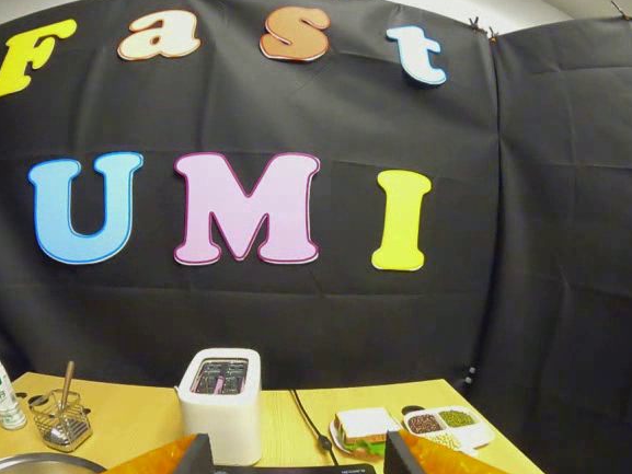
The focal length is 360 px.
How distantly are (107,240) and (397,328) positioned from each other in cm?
85.1

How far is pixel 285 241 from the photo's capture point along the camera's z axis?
910mm

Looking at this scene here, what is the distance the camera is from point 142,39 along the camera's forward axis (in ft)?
2.711

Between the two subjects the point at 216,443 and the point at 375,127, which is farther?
the point at 375,127

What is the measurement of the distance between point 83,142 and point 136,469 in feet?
3.212

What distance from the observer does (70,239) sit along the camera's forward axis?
2.550ft

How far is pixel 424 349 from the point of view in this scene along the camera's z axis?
99.3 cm

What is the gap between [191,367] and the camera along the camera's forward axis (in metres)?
0.552

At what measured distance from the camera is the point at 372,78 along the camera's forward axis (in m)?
1.007

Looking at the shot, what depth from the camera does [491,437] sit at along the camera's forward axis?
0.482 meters

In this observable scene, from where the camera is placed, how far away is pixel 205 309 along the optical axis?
0.860 m

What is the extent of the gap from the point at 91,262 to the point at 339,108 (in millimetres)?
838

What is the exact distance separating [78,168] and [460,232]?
1125 mm

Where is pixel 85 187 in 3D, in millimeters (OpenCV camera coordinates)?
(-607, -172, 792)

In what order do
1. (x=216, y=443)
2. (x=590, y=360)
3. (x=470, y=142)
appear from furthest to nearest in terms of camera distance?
(x=470, y=142), (x=590, y=360), (x=216, y=443)

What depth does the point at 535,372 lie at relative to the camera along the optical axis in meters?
0.844

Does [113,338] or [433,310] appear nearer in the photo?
[113,338]

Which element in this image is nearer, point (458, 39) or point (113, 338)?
point (113, 338)

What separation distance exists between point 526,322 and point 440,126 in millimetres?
740

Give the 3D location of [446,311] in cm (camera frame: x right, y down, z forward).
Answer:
(40.4, 24.9, 101.2)

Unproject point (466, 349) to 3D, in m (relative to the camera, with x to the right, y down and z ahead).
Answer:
(0.502, 0.404, 1.034)

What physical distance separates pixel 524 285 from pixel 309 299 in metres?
0.668

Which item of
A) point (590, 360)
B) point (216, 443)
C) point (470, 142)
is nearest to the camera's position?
point (216, 443)
